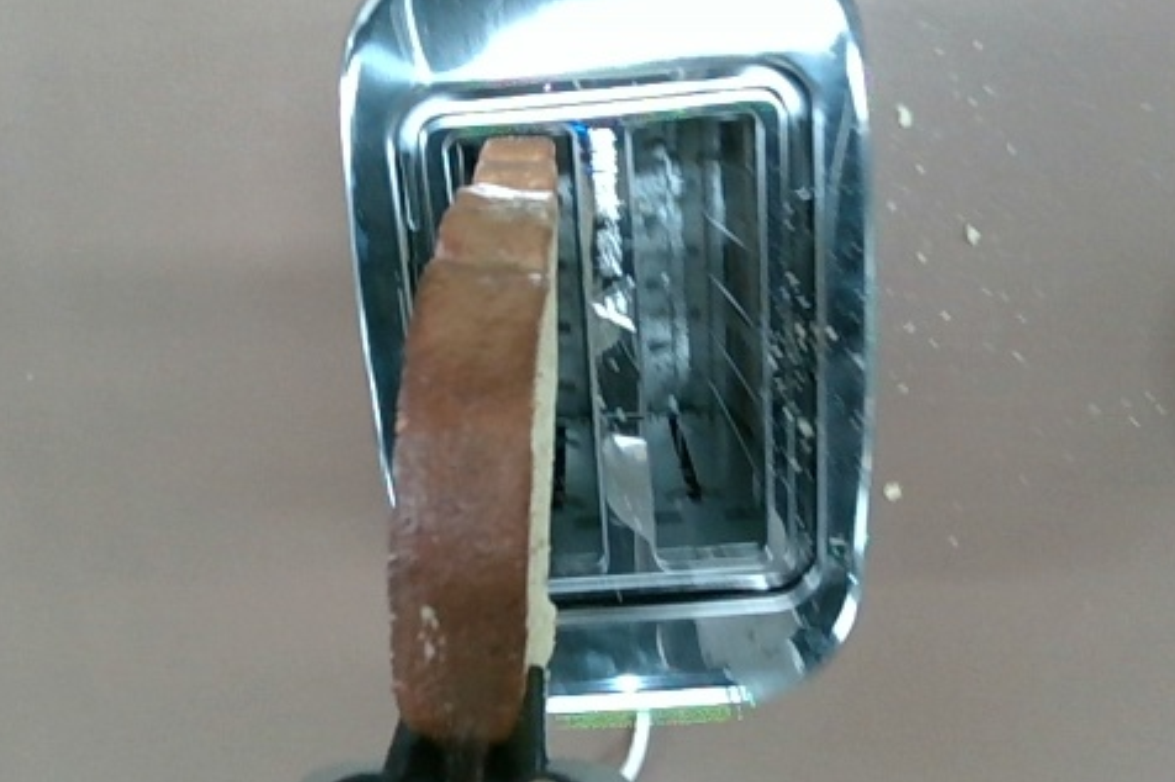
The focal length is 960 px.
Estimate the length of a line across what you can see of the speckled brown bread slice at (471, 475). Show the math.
True size ≈ 8.6 cm
Edges: (467, 743), (477, 168)
Apparent size = sqrt((477 - 467)^2 + (743 - 168)^2) = 575 px
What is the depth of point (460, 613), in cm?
12.1
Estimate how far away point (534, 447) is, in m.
0.122
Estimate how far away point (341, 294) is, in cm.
46.5
